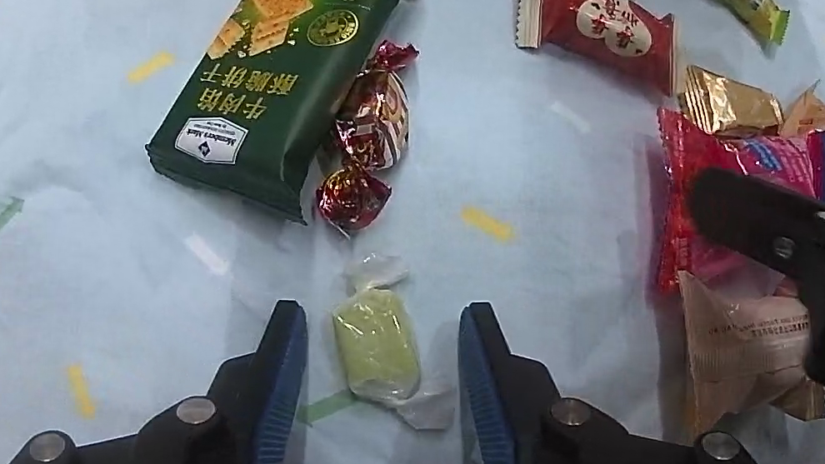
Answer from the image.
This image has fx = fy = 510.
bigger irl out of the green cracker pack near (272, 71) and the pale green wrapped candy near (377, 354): the green cracker pack
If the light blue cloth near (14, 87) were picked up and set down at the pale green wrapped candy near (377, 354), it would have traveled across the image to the right.
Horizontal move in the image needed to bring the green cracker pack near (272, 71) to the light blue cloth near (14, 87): left.
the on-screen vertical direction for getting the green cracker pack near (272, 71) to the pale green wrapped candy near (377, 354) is down
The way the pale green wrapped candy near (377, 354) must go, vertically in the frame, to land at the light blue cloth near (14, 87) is up.
